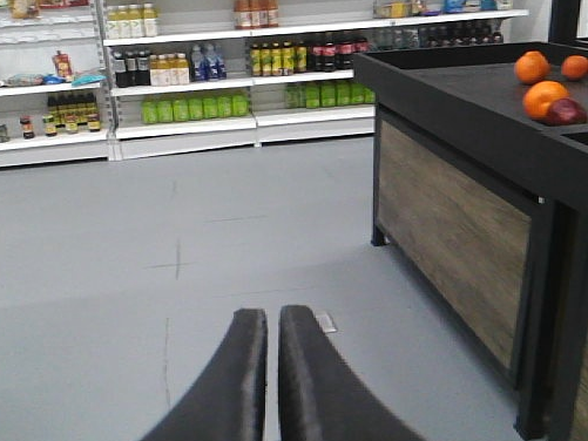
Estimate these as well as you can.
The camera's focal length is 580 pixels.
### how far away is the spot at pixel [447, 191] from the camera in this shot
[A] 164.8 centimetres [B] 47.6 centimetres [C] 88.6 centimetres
A

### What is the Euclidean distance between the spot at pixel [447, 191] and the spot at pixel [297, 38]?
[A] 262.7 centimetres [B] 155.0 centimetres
A

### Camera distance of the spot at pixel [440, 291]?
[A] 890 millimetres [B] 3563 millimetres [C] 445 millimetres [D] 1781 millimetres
D

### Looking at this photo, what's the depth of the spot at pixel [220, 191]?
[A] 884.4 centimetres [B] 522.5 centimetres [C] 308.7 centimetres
C

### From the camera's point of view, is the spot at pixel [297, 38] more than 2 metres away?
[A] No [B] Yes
B

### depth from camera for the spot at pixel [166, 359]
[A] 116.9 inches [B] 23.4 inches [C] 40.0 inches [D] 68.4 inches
D

